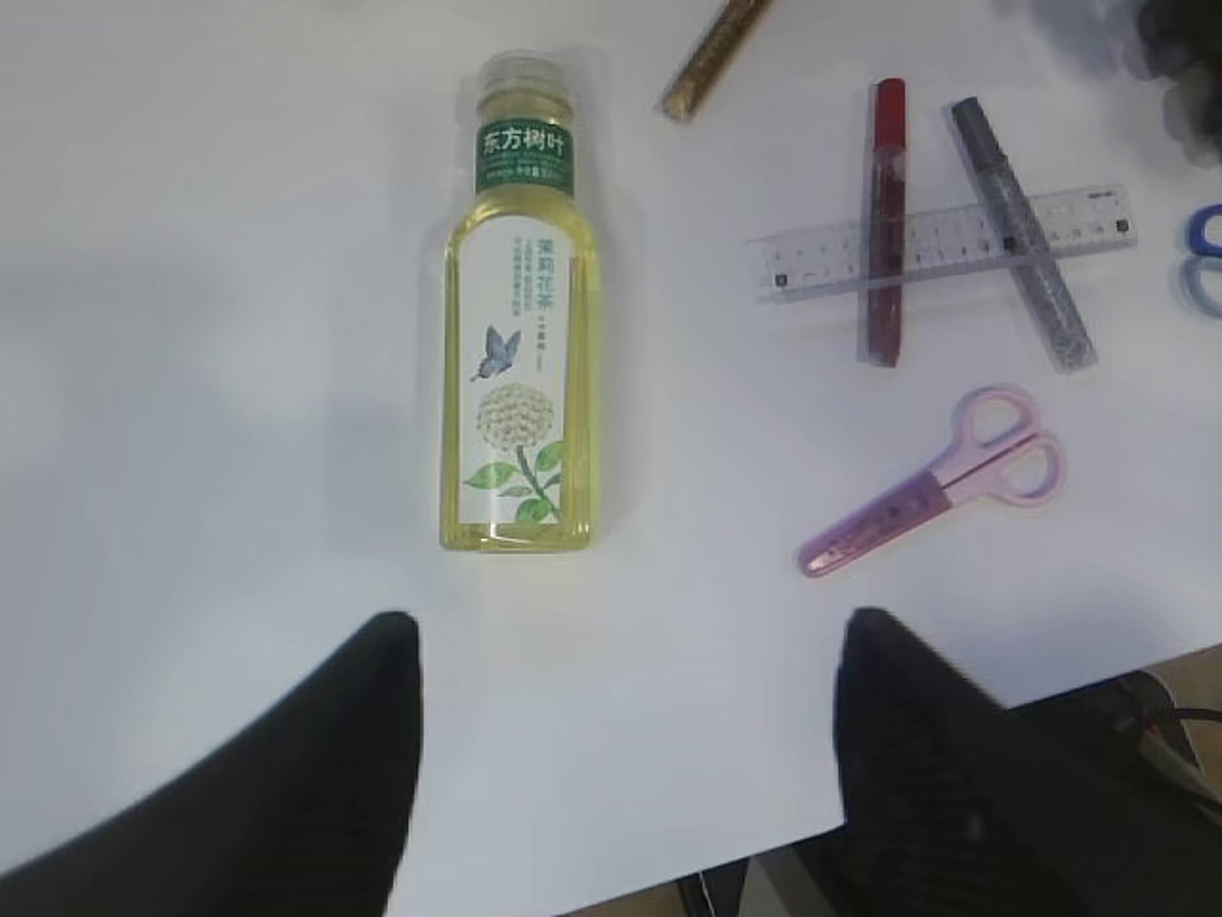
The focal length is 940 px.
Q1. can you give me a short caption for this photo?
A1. a drink and some stationery laid out on a white table in front of a dark gripper.

Q2. Checking: how far is the bottle seen at column 520, row 325 from my camera right now? Use cm.
A2. 35.5

Q3. Do you know how wide the bottle seen at column 520, row 325 is? Use cm.
A3. 6.2

Q4. how long the bottle seen at column 520, row 325 is? Use cm.
A4. 20.1

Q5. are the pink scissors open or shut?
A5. they're shut, with the blades tucked inside a cover.

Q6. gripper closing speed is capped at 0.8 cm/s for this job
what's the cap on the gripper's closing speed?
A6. 0.8 cm/s

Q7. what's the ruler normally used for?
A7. it's for measuring lengths and drawing straight lines.

